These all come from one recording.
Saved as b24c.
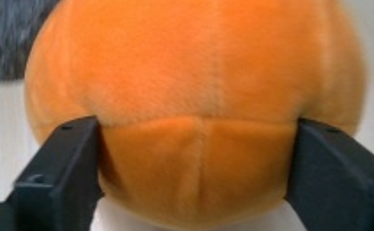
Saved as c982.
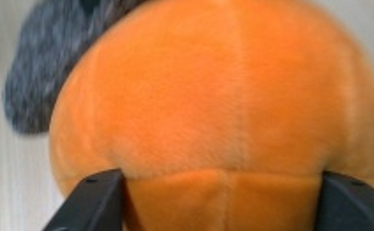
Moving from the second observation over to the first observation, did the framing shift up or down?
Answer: Down
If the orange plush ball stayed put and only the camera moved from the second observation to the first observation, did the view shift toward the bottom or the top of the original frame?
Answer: The bottom
